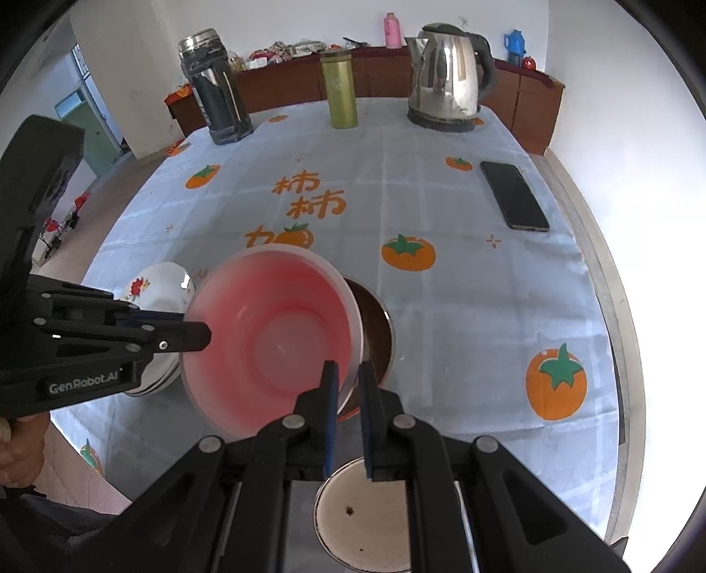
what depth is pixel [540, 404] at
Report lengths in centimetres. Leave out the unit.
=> 20.2
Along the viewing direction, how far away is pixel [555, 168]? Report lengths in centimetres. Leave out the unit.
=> 154.7
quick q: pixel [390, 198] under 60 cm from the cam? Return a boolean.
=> True
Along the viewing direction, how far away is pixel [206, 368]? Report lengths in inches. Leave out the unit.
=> 6.1
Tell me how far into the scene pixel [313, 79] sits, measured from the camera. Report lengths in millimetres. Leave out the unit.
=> 1643
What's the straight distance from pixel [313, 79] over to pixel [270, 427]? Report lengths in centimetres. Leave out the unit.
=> 243.5
